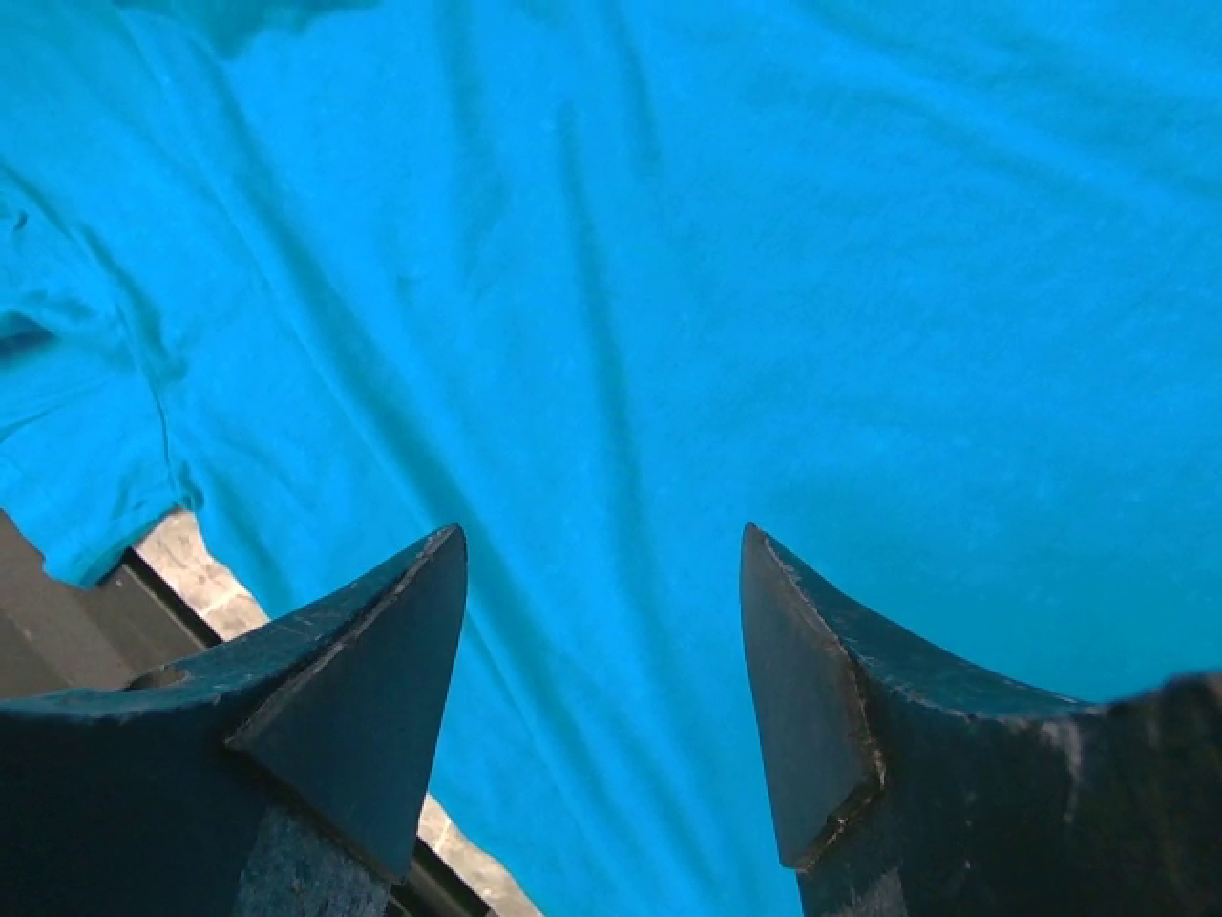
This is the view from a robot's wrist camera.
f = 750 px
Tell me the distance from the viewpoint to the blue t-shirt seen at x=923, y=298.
The depth is 9.2 inches.

